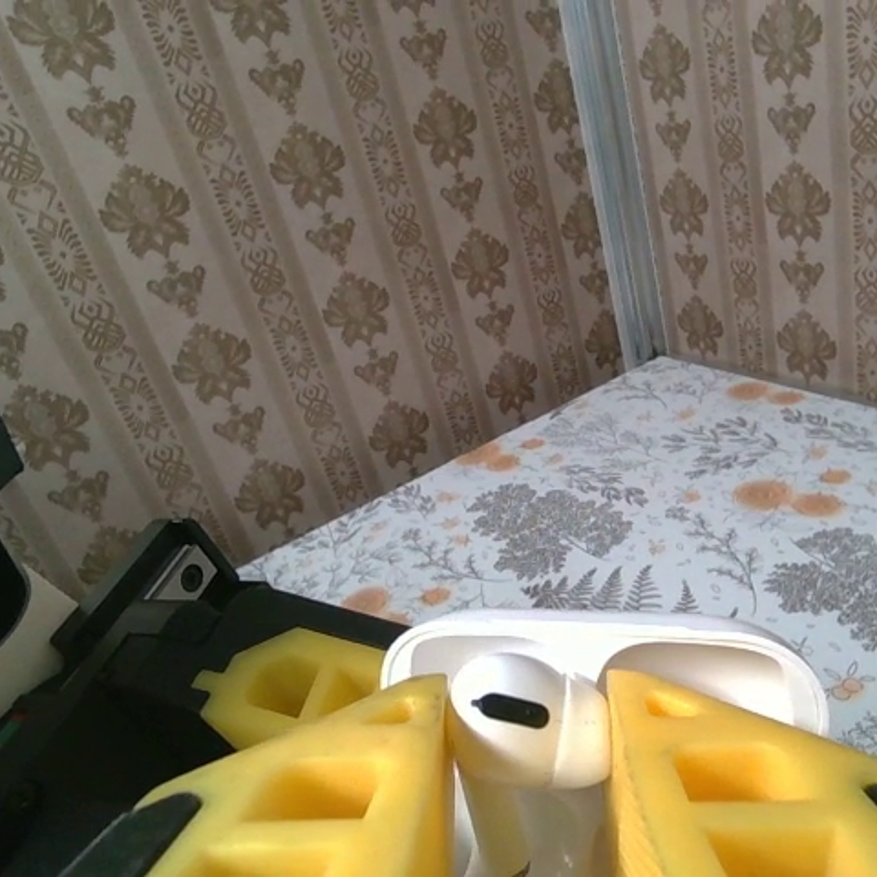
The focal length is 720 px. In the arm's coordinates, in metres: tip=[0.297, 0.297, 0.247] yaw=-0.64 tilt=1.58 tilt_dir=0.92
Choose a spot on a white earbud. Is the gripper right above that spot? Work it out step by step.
White earbud: pixel (519, 717)
Where the gripper would land: (529, 709)
Gap right in the picture ≈ 0.001 m
Gap up in the picture ≈ -0.009 m
Picture right, in the arm's axes = (cos(yaw), sin(yaw)) = (cos(-0.64), sin(-0.64)) = (0.802, -0.597)
Picture up, in the arm's axes = (-sin(yaw), cos(yaw)) = (0.597, 0.802)
Move = gap right * picture right + gap up * picture up = 0.001 * (0.802, -0.597) + (-0.009) * (0.597, 0.802) = (-0.005, -0.008) m
New position = tip + move = (0.297, 0.297) + (-0.005, -0.008) = (0.292, 0.289) m
Distance to move = sqrt((-0.005)^2 + (-0.008)^2) = 0.009 m
Lined up (within 0.02 m)? 0.009 < 0.02, so yes
